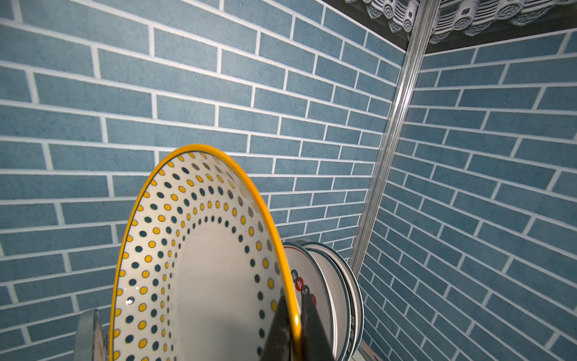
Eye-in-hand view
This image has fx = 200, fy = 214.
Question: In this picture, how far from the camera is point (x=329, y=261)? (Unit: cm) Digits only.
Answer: 31.9

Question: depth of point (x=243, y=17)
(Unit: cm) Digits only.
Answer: 33.6

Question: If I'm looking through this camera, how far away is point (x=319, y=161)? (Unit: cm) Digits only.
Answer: 52.2

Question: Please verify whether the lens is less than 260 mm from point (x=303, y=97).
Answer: no

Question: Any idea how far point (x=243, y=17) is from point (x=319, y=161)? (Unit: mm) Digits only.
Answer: 314

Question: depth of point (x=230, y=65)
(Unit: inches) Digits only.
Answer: 13.8

